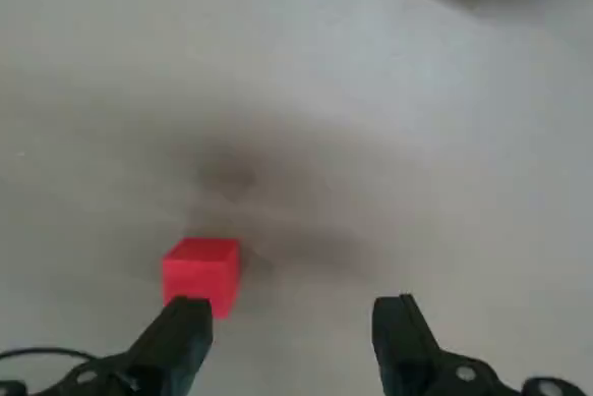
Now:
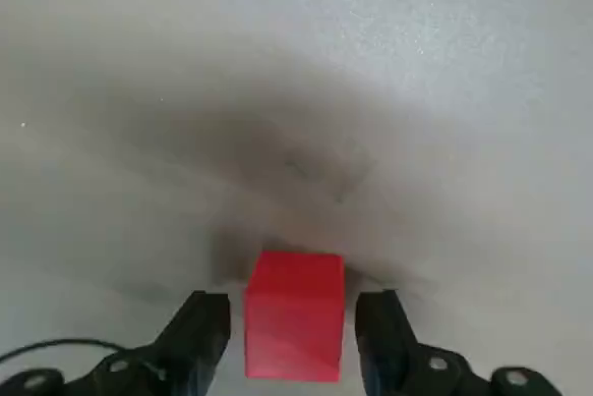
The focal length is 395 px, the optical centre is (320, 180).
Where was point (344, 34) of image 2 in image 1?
[229, 96]
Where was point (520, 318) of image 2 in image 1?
[364, 283]
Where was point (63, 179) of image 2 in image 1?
[49, 191]
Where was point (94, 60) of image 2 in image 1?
[71, 114]
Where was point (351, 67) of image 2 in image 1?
[235, 117]
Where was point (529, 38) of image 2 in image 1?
[346, 97]
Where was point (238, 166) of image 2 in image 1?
[166, 181]
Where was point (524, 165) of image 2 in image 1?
[353, 177]
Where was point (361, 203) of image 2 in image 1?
[248, 204]
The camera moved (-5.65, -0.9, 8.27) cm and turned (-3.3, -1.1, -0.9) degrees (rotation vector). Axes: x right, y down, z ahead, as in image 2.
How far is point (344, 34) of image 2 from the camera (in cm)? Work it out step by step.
Match in image 1: (229, 96)
Lens distortion: small
Without the rotation = (229, 96) rotated by (3.3, 1.1, 0.9) degrees = (237, 71)
Shift in x = 237 − 344 = -107 px
Pixels from centre = 237 − 320 = -83 px
Depth = (focal length × move right − pixels from centre × move ahead) / shift = (395 × (-5.65) − (-83) × 8.27) / (-107) = (-2231.75 − (-686.41)) / (-107) = -1545.34 / (-107) = 14.4 cm
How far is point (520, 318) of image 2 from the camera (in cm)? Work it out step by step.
Match in image 1: (364, 283)
Lens distortion: small
Without the rotation = (364, 283) rotated by (3.3, 1.1, 0.9) degrees = (370, 260)
Shift in x = 370 − 520 = -150 px
Pixels from centre = 370 − 320 = 50 px
Depth = (focal length × move right − pixels from centre × move ahead) / shift = (395 × (-5.65) − 50 × 8.27) / (-150) = (-2231.75 − 413.5) / (-150) = -2645.25 / (-150) = 17.6 cm
